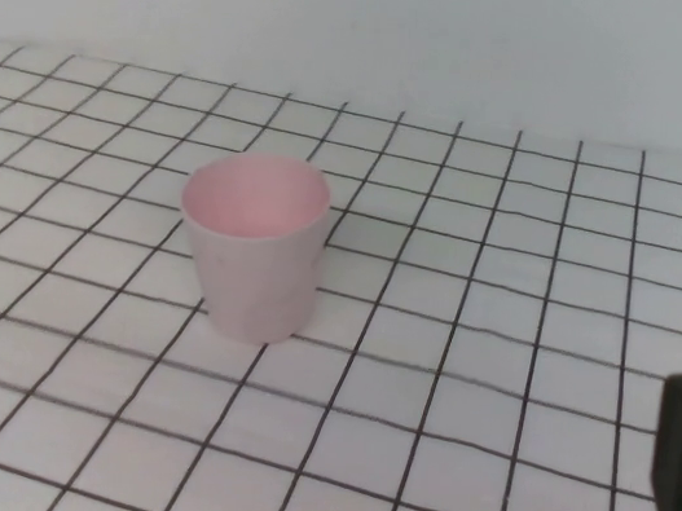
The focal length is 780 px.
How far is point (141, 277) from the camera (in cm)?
46.0
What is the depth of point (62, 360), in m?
0.409
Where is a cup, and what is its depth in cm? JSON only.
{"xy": [254, 207], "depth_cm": 44.0}
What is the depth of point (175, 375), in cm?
40.5
